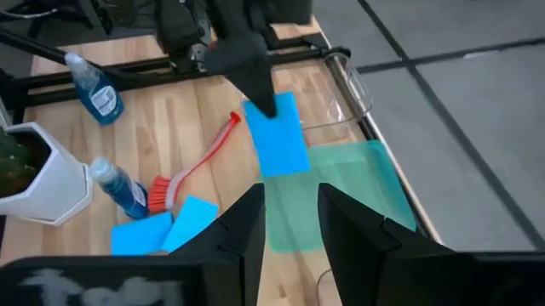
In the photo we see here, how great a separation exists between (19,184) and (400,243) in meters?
0.530

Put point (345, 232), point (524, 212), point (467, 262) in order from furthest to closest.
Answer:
point (524, 212) > point (345, 232) > point (467, 262)

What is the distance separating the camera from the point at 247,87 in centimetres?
30.1

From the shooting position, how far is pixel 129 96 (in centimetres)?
64.9

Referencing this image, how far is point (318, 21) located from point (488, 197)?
166.2 cm

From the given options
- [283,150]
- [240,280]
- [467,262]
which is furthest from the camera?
[283,150]

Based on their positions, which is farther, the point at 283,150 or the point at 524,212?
the point at 524,212

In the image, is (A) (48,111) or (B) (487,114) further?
(B) (487,114)

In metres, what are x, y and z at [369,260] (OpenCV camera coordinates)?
(0.023, 0.026, 0.064)

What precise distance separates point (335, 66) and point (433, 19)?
2170mm

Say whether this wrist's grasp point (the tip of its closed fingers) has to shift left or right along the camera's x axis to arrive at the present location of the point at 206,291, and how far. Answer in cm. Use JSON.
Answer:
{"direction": "left", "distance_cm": 1.9}

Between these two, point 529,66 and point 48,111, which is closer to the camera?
point 48,111

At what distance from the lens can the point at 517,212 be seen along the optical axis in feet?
4.886

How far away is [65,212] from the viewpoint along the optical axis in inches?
18.97

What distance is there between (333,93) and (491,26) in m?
2.512

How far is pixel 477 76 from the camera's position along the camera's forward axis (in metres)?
1.996

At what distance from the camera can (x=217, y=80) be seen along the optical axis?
691 mm

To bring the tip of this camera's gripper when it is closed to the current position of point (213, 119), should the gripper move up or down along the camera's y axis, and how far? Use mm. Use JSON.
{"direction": "up", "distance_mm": 89}

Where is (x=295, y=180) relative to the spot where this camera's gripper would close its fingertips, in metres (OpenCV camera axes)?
(0.040, 0.043, 0.461)

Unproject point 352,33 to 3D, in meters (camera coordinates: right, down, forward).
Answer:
(0.635, -0.908, 2.136)

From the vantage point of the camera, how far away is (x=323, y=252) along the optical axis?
503 mm

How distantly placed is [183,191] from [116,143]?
0.189 meters

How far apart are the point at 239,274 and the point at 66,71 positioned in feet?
2.576

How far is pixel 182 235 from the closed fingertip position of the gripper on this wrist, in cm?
42.1

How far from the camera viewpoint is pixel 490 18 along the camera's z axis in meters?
2.360

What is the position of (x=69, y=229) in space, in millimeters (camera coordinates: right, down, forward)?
(-363, 142, 492)

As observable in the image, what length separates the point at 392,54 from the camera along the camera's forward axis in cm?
204.7
